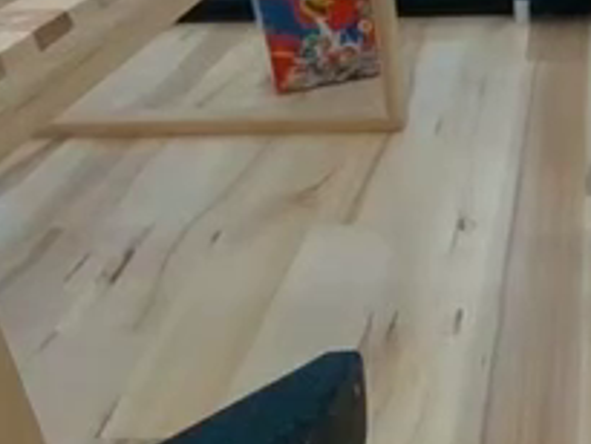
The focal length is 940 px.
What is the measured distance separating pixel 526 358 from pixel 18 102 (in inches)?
8.88

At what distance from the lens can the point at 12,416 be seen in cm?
20.9

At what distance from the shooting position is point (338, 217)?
1.600 ft

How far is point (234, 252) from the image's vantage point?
475mm

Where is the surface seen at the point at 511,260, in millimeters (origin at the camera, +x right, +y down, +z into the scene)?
(100, 18, 425)

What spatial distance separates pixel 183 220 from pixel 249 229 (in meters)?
0.038

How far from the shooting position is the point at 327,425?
0.313 feet

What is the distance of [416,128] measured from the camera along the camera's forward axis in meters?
0.571

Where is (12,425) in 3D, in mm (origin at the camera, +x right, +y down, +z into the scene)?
(-55, 41, 209)

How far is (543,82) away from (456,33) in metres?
0.124

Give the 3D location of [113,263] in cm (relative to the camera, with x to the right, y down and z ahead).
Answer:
(-8.3, 2.0, 48.6)

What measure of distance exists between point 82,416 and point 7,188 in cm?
22.8

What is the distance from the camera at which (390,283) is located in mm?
429

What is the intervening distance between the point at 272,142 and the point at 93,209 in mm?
109

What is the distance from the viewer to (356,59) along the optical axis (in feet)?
2.074

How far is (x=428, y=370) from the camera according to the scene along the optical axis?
36.9cm

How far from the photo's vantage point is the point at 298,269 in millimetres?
452
